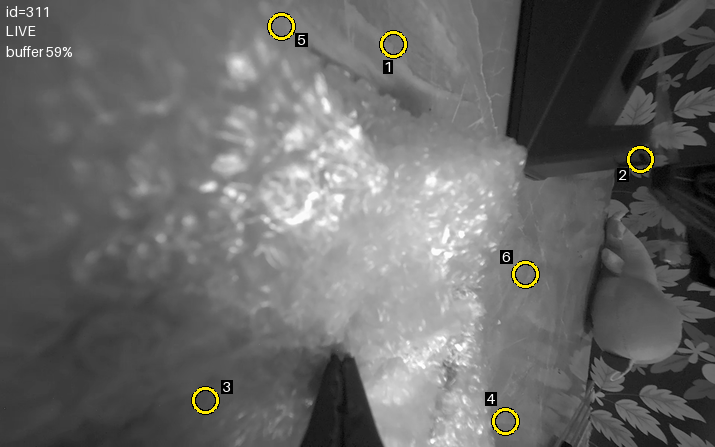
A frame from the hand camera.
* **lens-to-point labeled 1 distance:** 10 centimeters.
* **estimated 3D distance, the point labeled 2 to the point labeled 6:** 11 centimeters.
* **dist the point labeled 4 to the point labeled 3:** 28 centimeters.
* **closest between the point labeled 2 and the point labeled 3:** The point labeled 3.
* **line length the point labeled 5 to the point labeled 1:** 5 centimeters.
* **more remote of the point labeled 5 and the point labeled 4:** The point labeled 4.
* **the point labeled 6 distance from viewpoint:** 23 centimeters.
